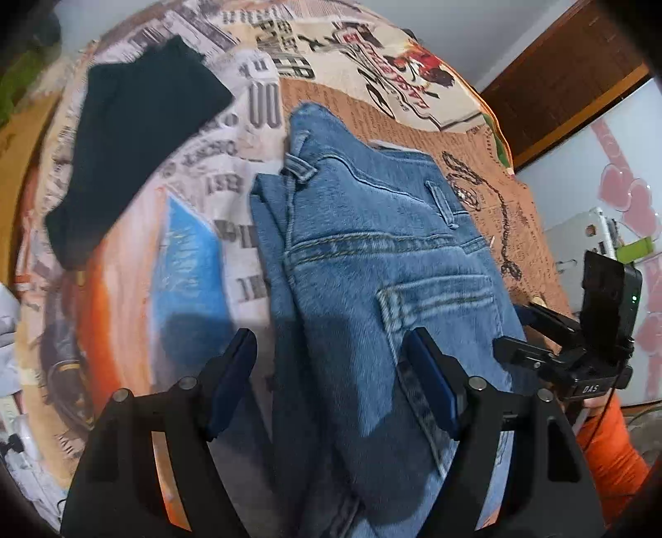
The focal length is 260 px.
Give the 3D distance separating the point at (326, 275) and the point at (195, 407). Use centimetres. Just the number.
8.1
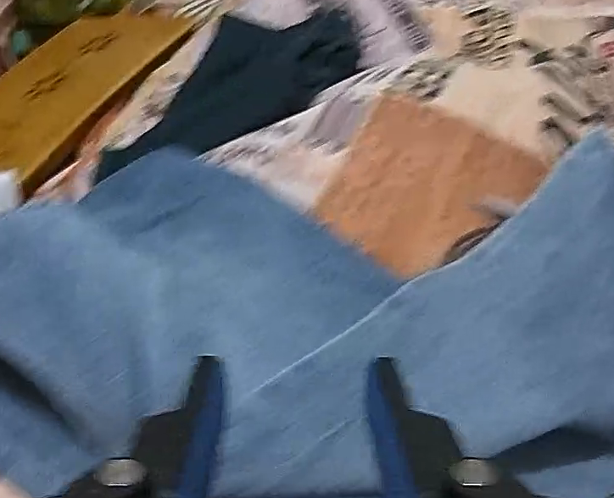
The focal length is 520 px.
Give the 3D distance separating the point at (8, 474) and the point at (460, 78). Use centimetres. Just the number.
41.9
